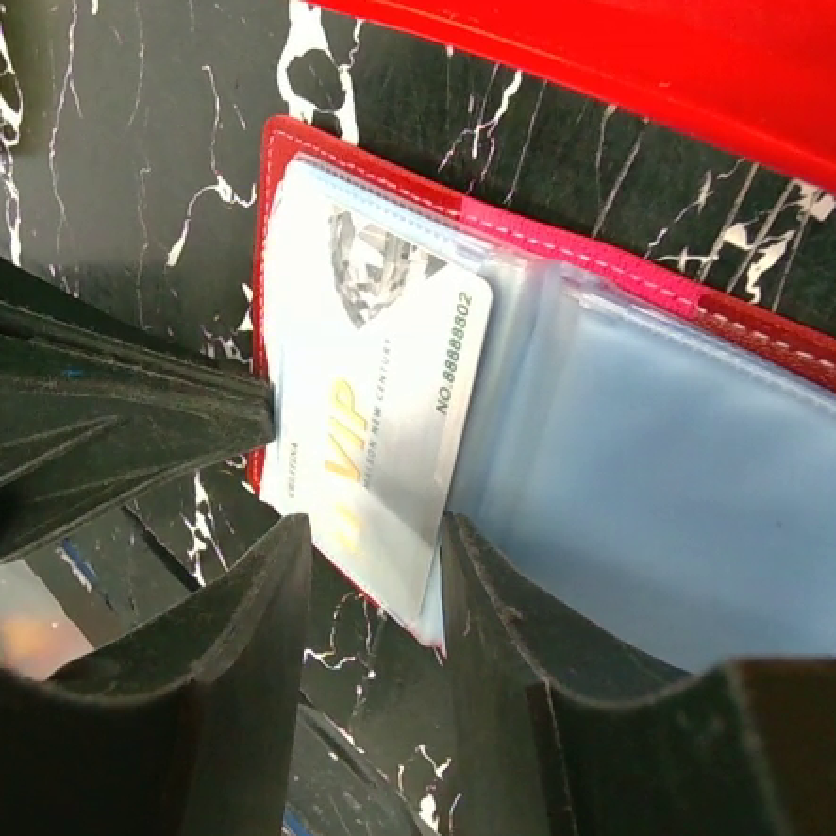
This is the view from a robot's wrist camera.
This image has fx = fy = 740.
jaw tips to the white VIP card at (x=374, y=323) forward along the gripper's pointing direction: 31 mm
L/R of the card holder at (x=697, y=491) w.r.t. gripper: Right
